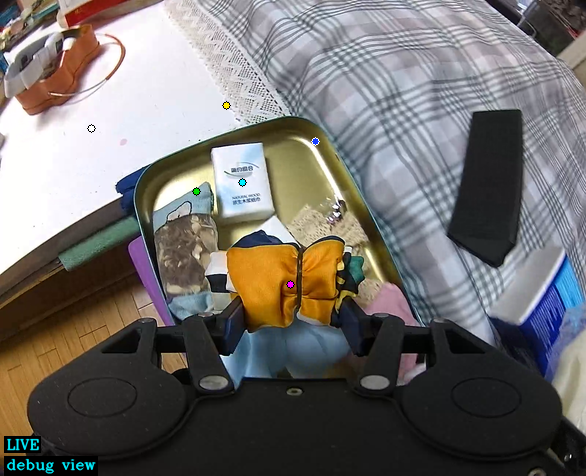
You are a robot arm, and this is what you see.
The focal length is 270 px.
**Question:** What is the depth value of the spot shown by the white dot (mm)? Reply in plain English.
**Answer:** That's 268 mm.

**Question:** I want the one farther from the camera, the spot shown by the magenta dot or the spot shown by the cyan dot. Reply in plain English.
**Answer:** I think the spot shown by the cyan dot.

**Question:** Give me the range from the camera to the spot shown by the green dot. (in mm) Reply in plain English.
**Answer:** 208 mm, roughly.

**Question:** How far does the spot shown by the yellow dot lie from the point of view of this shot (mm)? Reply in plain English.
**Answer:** It's 304 mm away.

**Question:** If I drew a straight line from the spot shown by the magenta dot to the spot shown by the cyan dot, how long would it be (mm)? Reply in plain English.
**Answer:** Best guess: 140 mm.

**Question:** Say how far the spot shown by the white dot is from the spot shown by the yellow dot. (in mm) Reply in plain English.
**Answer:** Around 191 mm, point to point.

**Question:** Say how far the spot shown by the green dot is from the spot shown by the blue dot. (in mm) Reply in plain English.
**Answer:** It's about 139 mm.

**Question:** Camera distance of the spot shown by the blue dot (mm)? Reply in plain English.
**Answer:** Looks like 278 mm.

